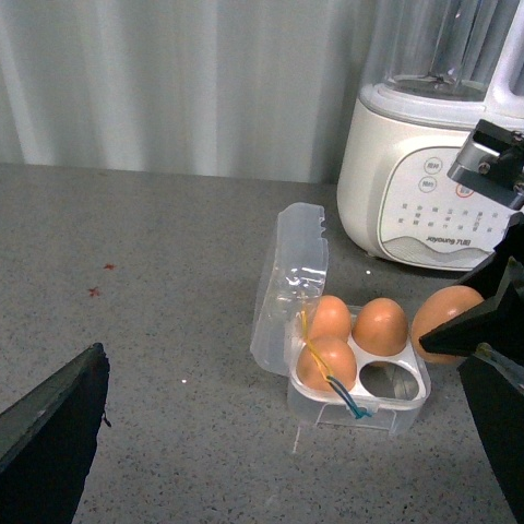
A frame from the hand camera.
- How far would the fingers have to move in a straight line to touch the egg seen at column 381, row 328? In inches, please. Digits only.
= 9.4
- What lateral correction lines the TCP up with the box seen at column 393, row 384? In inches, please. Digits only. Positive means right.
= +3.9
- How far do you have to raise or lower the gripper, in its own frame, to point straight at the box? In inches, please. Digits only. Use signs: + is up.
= -6.3
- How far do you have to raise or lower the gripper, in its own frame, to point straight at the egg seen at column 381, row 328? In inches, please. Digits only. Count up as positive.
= -5.1
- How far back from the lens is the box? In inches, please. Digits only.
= 12.4
